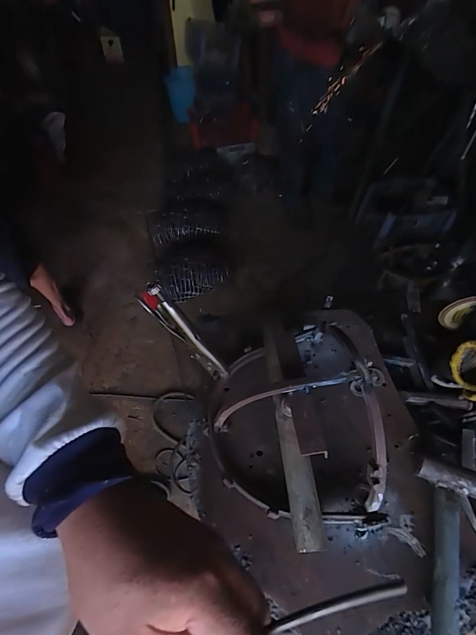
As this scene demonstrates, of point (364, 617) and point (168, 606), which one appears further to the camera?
point (364, 617)

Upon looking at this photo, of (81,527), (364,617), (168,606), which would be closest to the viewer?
(168,606)

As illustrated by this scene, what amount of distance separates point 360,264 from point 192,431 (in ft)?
5.275

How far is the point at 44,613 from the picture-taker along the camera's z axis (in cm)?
24.5

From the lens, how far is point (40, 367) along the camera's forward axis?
245mm

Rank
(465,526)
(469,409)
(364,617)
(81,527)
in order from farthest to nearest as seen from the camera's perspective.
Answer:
1. (469,409)
2. (465,526)
3. (364,617)
4. (81,527)

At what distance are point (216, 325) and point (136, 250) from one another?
4.845 feet

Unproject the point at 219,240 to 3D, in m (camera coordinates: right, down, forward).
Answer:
(-0.107, -0.444, 1.922)

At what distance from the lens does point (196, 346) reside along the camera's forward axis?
40.1 centimetres

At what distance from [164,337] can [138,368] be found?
0.567 ft

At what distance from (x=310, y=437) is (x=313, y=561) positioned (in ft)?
0.474

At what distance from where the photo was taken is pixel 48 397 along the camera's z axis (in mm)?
226

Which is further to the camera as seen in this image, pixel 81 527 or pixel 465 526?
pixel 465 526

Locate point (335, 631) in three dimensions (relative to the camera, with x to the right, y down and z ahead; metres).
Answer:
(0.096, 0.308, 0.329)

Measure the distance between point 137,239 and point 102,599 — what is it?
1871 mm

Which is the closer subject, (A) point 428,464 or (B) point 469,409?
(A) point 428,464

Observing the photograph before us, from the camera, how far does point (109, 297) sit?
1.702 metres

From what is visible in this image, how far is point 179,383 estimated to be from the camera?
1385mm

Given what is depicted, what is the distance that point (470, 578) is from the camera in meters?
0.357

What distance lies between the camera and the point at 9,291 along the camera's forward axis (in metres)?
0.269

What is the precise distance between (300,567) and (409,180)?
1.829 metres

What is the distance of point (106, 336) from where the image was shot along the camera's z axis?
156.3cm

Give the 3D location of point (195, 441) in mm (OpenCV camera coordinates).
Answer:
(-57, 167, 452)
